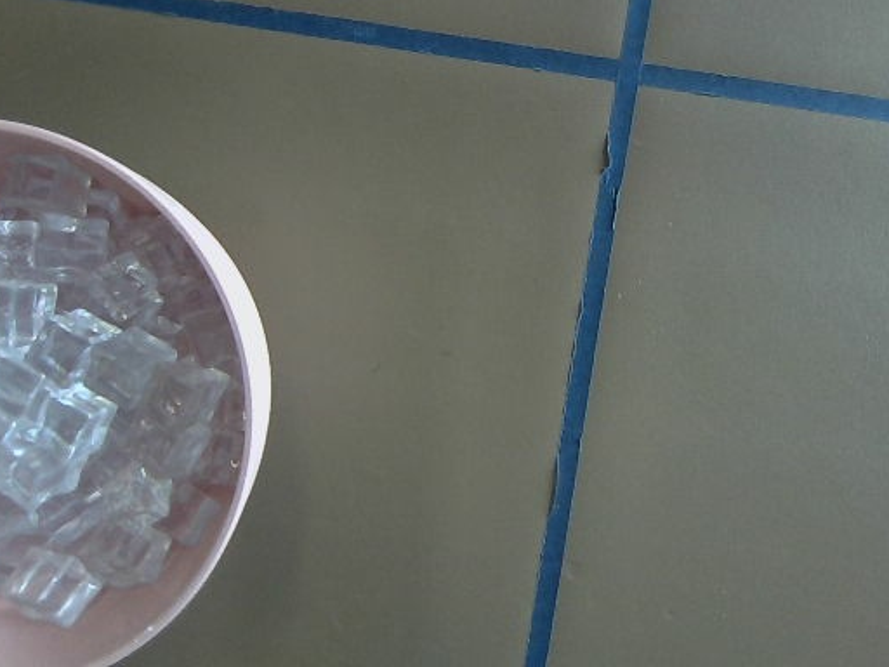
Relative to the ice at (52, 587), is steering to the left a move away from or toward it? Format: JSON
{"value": "toward"}
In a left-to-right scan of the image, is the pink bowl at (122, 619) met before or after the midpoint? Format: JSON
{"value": "before"}
